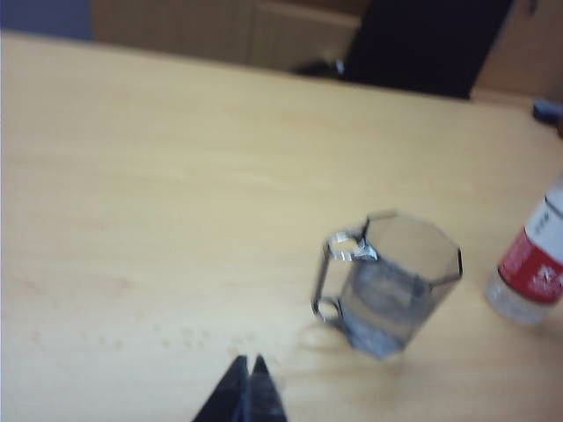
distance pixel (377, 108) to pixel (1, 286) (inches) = 29.1
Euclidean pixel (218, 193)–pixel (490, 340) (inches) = 13.2
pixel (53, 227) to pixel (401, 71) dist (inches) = 50.0
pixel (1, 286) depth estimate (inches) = 12.9
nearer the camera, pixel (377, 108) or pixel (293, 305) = pixel (293, 305)
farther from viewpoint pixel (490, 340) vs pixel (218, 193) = pixel (218, 193)
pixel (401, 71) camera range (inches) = 54.4
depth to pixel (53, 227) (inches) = 15.4
